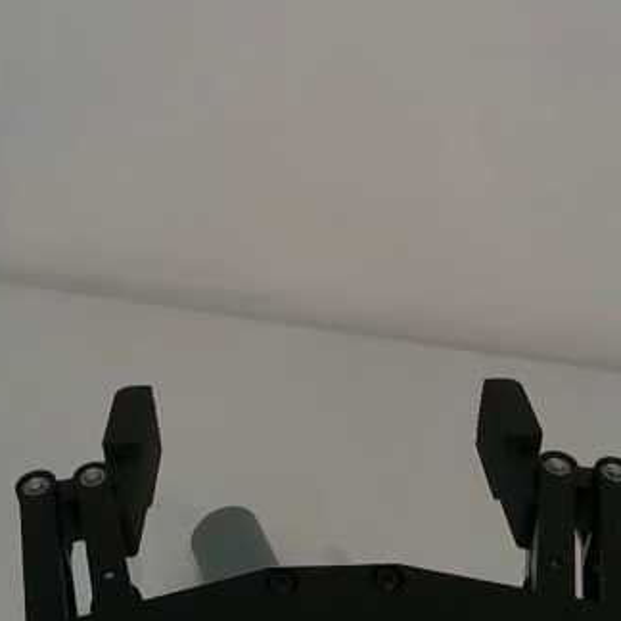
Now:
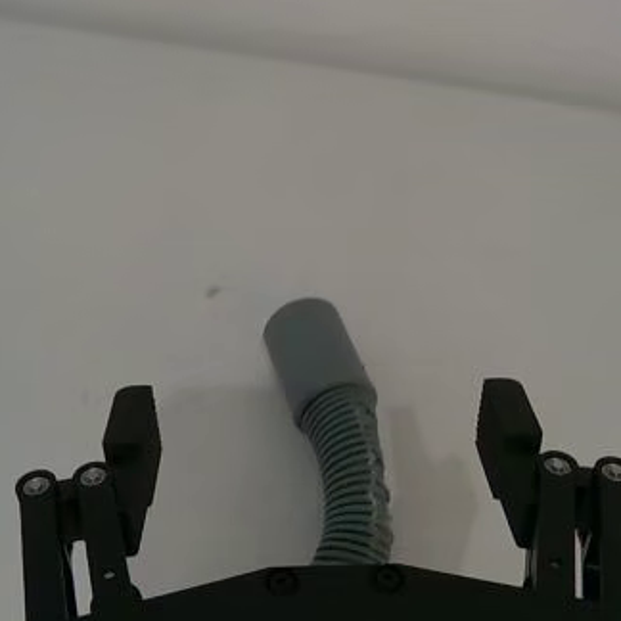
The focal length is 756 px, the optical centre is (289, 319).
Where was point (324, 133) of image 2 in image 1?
[245, 369]
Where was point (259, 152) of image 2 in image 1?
[187, 385]
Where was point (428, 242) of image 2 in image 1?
[335, 460]
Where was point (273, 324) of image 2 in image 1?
[199, 531]
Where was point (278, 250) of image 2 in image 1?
[204, 468]
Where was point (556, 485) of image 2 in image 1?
on the gripper
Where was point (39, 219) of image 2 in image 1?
out of view
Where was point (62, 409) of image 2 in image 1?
out of view
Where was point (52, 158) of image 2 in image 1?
out of view
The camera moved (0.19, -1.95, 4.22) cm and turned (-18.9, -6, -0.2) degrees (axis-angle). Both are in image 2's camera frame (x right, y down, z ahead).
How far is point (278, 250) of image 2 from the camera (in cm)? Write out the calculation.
Match in image 1: (204, 468)
Lens distortion: small
Corrected for the turn = (204, 468) rotated by (18.9, 6, 0.2) degrees = (285, 216)
Disparity in y = 216 − 250 = -34 px
Pixels from centre = 216 − 319 = -103 px
Depth = (focal length × move down − pixels from centre × move ahead) / disparity = (756 × (-1.95) − (-103) × 4.22) / (-34) = (-1474.2 − (-434.66)) / (-34) = -1039.54 / (-34) = 30.6 cm
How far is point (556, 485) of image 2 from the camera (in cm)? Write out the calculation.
Match in image 1: it moves with the camera, so can't triangulate
Depth by eye ≈ 14.6 cm
